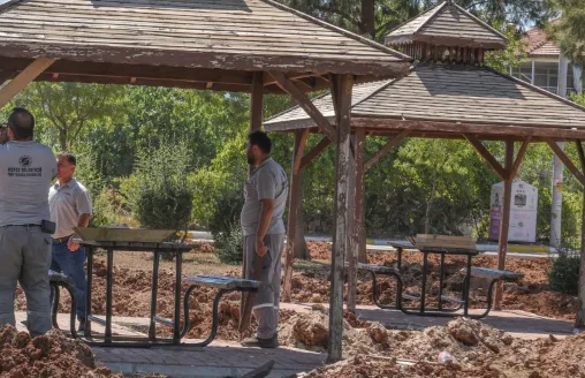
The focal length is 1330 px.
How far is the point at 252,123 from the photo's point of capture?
45.3 ft

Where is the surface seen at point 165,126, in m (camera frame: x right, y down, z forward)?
(-4.57, -2.26, 47.54)

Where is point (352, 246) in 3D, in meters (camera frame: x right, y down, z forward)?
(0.75, 0.71, 16.61)

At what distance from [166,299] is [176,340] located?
4912 mm

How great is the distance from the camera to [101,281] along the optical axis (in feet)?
61.1

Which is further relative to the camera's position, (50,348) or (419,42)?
(419,42)

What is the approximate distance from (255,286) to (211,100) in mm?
18023

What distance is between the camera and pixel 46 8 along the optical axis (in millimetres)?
11673

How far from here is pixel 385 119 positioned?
16.9m

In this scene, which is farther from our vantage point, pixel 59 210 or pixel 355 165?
pixel 355 165

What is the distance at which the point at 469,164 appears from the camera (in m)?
35.1

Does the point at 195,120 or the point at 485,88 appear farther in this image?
the point at 195,120

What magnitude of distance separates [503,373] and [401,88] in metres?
7.66

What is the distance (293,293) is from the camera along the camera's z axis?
1990 centimetres

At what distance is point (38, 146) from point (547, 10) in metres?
16.5

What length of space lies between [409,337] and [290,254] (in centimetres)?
440

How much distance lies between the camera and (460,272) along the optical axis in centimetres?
2198

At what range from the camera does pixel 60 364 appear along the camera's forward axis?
889 cm

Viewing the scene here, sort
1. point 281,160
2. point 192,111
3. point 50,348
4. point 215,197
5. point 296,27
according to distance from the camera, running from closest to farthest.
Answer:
1. point 50,348
2. point 296,27
3. point 215,197
4. point 281,160
5. point 192,111

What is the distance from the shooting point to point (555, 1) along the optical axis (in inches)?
872

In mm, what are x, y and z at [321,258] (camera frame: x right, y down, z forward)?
(632, 1511, 28982)

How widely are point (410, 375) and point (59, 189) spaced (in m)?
4.26

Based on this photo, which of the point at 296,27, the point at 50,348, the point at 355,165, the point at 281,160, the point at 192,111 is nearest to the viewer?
the point at 50,348
